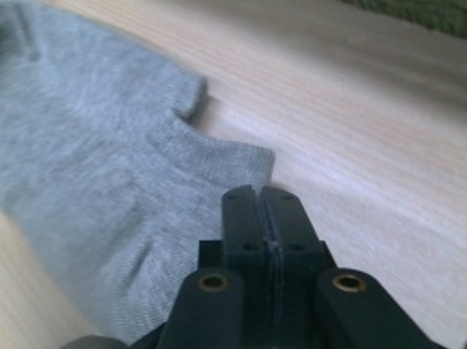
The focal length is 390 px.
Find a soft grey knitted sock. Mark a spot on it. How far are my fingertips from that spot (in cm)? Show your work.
Where the fingertips would meet: pixel (252, 216), depth ~ 11.2 cm
Soft grey knitted sock: pixel (69, 134), depth ~ 13.7 cm
Forward = object depth - fingertip depth = 13.7 - 11.2 = 2.5 cm
Right of the fingertips ~ -6.2 cm
Down from the fingertips ~ -2.7 cm
Distance = sqrt(forward**2 + right**2 + down**2) = sqrt(2.5**2 + (-6.2)**2 + (-2.7)**2) = 7.2 cm
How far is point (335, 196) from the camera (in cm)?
11.4
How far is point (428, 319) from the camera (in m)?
0.10
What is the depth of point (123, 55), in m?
0.14
